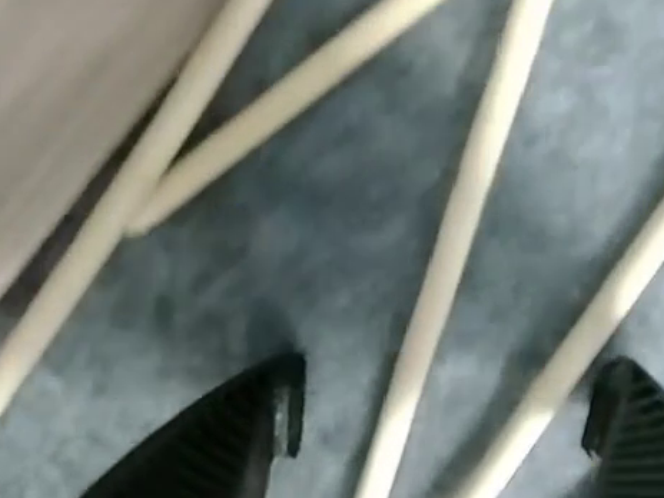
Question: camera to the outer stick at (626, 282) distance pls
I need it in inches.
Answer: 4 inches

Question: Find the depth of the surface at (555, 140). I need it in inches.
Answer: 4 inches

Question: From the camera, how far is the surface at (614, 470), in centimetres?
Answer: 9 centimetres

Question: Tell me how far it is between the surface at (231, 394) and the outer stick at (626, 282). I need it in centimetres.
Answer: 7 centimetres

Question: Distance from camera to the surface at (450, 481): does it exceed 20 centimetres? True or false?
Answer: false

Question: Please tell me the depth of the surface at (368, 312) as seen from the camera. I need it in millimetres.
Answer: 110 millimetres

